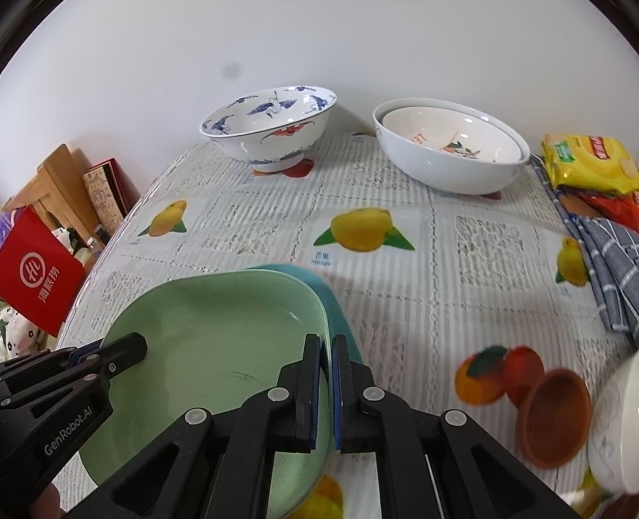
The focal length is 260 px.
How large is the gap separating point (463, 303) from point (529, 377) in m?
0.085

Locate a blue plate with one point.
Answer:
(333, 309)

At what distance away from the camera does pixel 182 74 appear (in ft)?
1.156

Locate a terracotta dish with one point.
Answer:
[556, 420]

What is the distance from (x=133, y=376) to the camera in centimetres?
12.9

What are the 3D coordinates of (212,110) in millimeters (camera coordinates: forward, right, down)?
(407, -198, -279)

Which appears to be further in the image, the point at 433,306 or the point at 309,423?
the point at 433,306

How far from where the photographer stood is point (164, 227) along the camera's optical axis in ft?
0.952

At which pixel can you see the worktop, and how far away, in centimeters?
(406, 249), 22.4 centimeters

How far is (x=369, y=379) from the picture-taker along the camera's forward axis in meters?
0.085

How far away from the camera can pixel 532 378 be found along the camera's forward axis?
0.447 ft

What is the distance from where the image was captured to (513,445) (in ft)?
0.362

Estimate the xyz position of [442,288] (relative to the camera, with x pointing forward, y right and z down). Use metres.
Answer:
(0.197, 0.100, 0.023)

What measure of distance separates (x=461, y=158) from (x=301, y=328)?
19.7cm

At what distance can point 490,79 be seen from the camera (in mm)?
269

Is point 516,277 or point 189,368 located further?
point 516,277

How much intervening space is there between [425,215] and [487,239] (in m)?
0.069

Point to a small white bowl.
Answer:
(625, 420)

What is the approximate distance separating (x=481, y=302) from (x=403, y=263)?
0.245 ft

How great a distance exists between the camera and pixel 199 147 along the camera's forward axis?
429mm

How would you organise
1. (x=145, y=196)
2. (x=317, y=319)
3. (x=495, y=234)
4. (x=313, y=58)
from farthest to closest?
(x=145, y=196) → (x=313, y=58) → (x=495, y=234) → (x=317, y=319)
